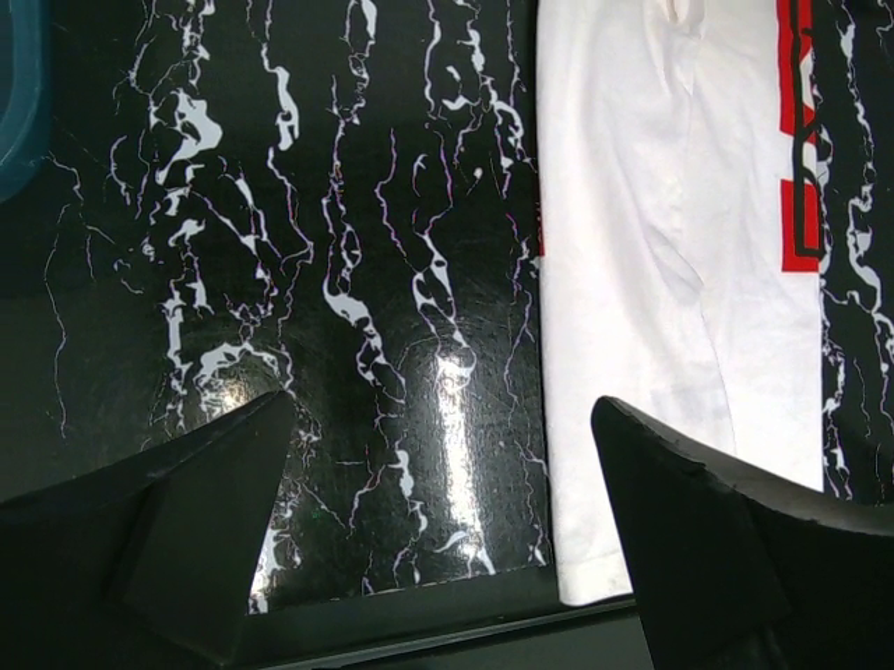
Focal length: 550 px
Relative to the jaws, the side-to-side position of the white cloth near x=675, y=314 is 0.151 metres to the right.
